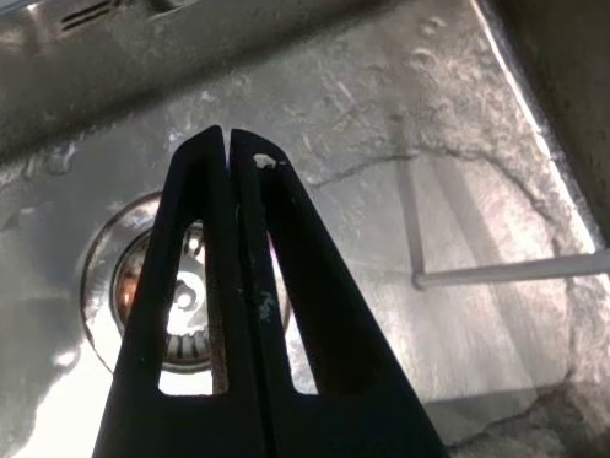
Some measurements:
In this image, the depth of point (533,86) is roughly 50.9 cm.
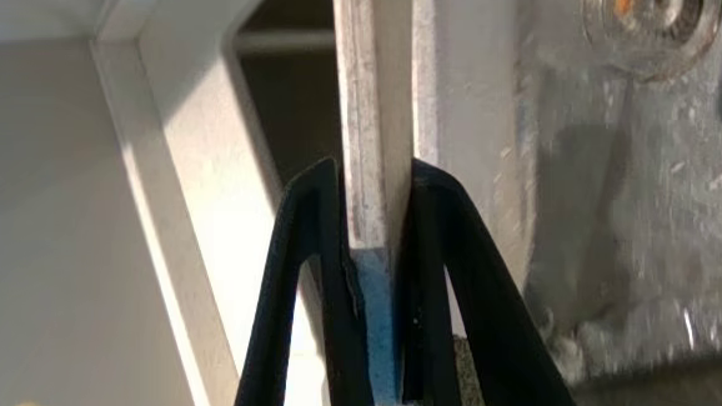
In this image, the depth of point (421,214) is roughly 11.5 cm.
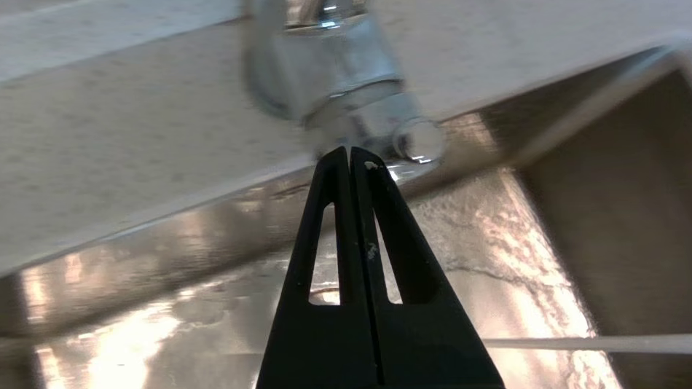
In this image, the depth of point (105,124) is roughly 22.7 cm.
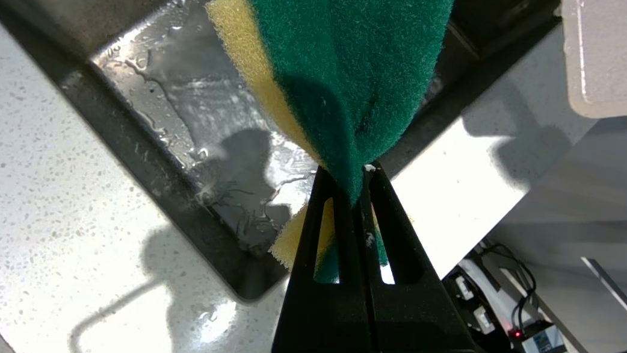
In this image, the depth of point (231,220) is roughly 55.6 cm.
